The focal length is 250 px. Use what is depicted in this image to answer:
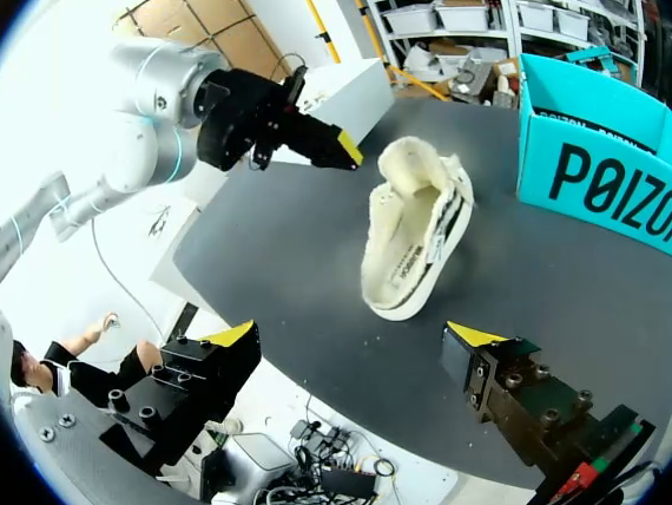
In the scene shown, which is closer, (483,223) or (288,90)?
(288,90)

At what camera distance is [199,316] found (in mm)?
1575

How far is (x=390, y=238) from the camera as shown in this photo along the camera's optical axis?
1.045 ft

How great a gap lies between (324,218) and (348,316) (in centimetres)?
19.2

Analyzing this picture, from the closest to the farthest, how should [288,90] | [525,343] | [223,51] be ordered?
[525,343] → [288,90] → [223,51]

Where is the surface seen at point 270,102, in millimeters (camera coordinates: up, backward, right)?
(144, -203, -66)

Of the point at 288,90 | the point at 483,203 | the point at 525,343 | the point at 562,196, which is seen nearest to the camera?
the point at 525,343

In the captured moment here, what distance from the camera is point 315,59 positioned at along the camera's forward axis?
5.017 feet

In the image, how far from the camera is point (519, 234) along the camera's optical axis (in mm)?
281

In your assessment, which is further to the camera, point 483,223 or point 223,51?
point 223,51

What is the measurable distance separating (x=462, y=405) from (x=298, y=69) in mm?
386

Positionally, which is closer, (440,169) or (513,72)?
(440,169)

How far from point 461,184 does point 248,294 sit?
39.0 centimetres

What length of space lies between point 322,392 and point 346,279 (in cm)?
16.6

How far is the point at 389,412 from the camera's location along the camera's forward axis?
0.24 meters

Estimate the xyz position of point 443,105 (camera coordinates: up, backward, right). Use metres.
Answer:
(0.363, -0.496, 0.264)

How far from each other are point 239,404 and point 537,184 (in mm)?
1501

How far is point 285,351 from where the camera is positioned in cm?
34.2

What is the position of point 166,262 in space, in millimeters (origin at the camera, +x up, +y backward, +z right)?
(-59, -997, -815)

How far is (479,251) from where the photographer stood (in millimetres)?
298

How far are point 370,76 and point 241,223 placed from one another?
463mm

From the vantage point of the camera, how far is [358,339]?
0.31 metres

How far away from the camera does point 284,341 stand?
351 mm
